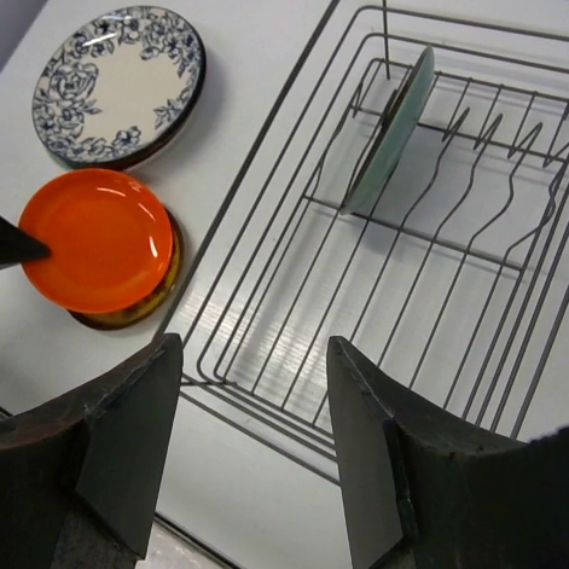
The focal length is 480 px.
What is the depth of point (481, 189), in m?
0.442
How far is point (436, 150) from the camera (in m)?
0.465
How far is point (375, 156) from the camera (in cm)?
35.4
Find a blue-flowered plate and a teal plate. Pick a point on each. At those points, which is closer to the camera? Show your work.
Blue-flowered plate: pixel (118, 87), depth ≈ 55.5 cm
Teal plate: pixel (402, 111), depth ≈ 34.6 cm
Depths: 34.6 < 55.5
Answer: teal plate
